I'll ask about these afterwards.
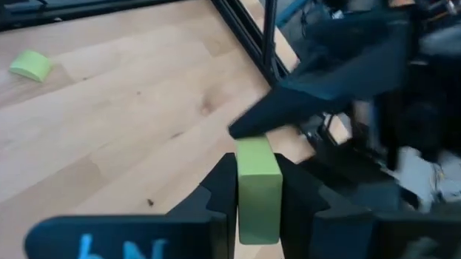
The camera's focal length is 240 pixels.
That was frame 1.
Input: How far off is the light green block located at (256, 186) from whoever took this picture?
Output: 3 inches.
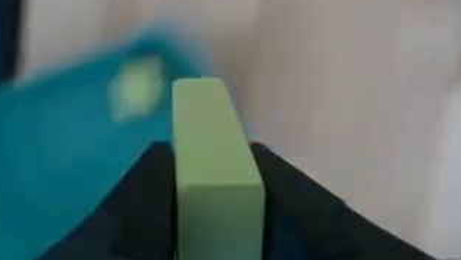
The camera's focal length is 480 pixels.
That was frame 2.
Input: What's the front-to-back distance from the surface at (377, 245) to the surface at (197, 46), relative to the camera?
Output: 11 inches.
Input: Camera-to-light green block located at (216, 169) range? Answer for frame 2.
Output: 3 inches.
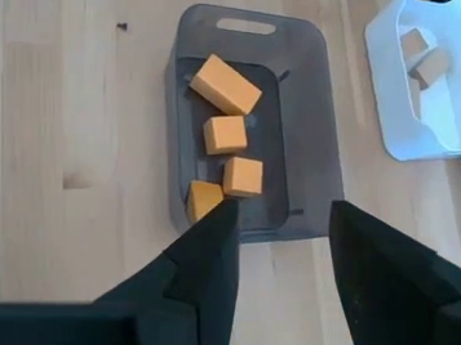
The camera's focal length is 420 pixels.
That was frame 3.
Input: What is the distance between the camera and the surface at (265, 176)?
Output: 16 inches.
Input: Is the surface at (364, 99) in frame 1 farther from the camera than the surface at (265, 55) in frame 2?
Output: No.
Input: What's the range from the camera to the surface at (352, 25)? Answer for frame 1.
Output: 5 inches.
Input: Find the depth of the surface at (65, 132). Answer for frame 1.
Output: 12 inches.
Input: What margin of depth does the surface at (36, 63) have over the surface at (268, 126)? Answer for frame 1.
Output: 7 inches.
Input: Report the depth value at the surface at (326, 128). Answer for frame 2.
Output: 14 inches.
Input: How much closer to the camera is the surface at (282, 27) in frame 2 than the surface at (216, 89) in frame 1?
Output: 5 inches.
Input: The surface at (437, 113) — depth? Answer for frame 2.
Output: 14 inches.
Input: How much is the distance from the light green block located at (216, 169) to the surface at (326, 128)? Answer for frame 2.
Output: 11 inches.
